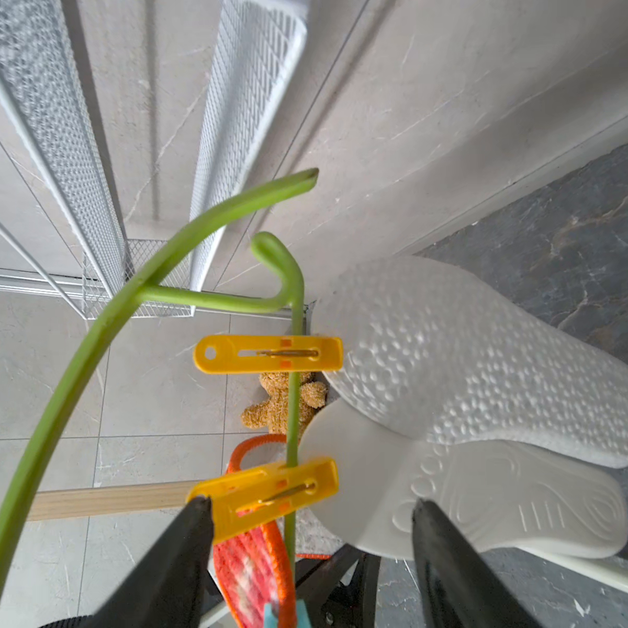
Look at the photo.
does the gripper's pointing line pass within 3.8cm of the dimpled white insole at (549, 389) No
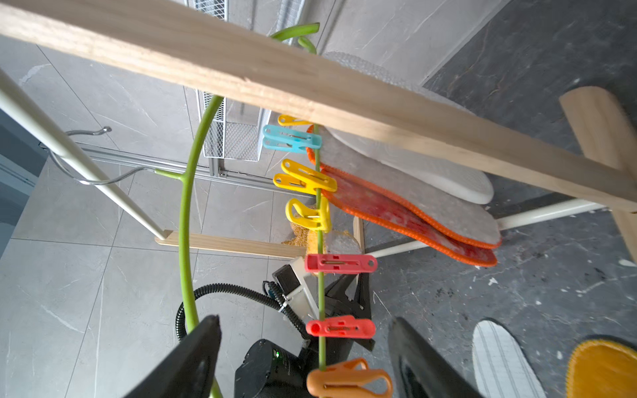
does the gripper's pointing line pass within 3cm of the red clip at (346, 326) No
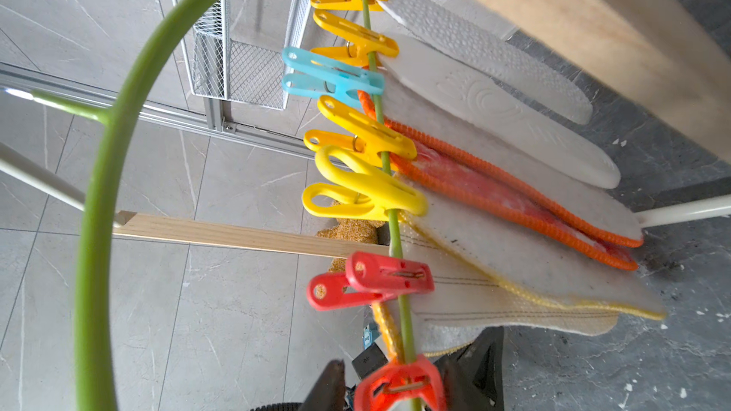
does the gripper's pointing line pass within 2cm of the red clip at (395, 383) Yes
